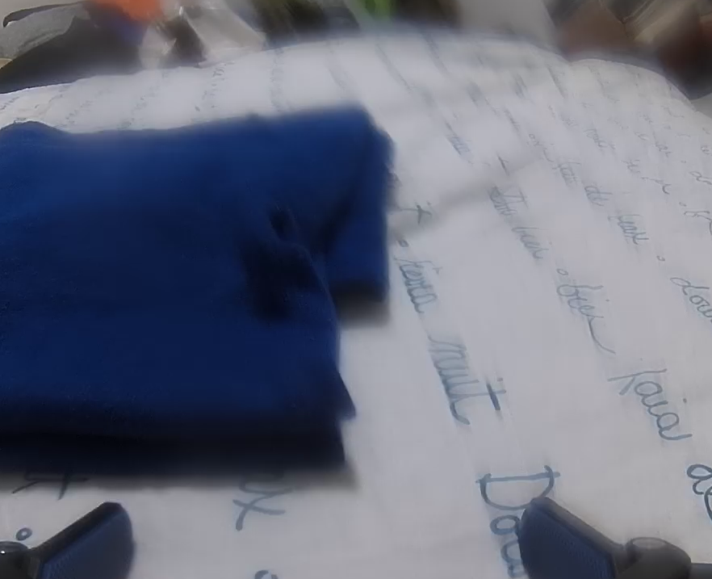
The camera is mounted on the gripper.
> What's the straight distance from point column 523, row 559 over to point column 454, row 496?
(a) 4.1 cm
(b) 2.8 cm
b
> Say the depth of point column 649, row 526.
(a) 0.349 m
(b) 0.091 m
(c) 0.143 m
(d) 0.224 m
c
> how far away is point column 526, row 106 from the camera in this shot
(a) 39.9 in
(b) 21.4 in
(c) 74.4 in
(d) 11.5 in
b
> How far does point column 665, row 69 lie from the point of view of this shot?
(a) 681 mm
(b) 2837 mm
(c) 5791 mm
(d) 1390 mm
d
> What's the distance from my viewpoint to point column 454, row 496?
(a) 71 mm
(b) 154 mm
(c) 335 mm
b
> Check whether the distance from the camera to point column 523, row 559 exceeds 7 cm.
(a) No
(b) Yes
b
